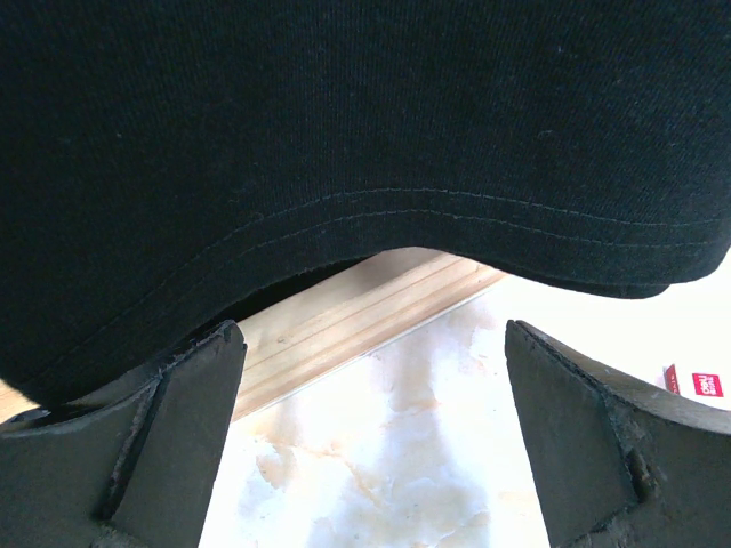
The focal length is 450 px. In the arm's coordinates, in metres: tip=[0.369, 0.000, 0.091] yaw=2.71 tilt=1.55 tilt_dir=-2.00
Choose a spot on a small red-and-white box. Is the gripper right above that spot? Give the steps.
Small red-and-white box: at (709, 388)
Where the gripper would land: (396, 419)
Gap right in the picture: about 0.135 m
Gap up in the picture: about 0.003 m
Picture right, in the arm's axes = (cos(yaw), sin(yaw)) = (cos(2.71), sin(2.71)) = (-0.908, 0.418)
Picture up, in the arm's axes = (-sin(yaw), cos(yaw)) = (-0.418, -0.908)
Move = gap right * picture right + gap up * picture up = 0.135 * (-0.908, 0.418) + 0.003 * (-0.418, -0.908) = (-0.124, 0.054) m
Goal = tip + move = (0.369, 0.000) + (-0.124, 0.054) = (0.245, 0.054) m
Length of the move = sqrt((-0.124)^2 + 0.054^2) = 0.135 m
Lined up (within 0.02 m)? 0.135 >= 0.02, so no
